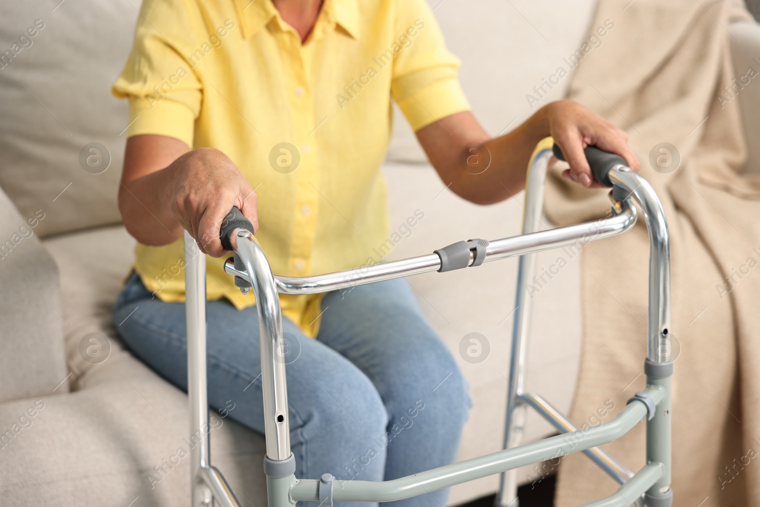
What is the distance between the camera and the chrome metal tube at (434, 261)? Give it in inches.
40.0 in
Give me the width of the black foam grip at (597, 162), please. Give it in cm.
3.2 cm
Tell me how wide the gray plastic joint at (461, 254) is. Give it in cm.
2.7 cm
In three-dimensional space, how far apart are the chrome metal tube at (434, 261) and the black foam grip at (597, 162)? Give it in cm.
24.6 cm
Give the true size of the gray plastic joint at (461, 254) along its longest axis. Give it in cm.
4.9 cm
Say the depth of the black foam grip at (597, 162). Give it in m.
1.135 m
